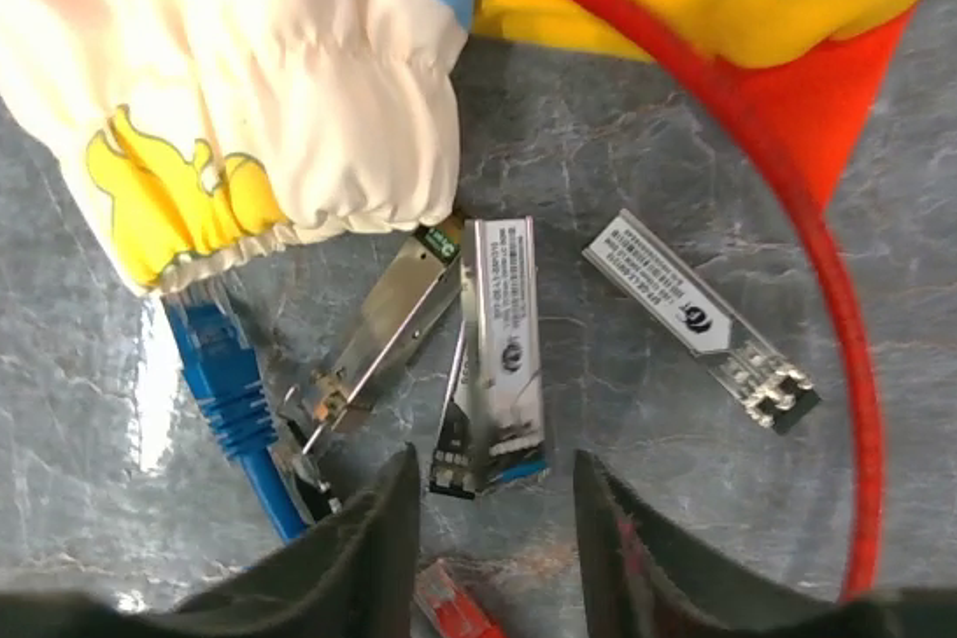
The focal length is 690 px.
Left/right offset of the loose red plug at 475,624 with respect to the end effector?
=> left: 6 mm
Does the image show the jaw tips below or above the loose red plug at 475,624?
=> above
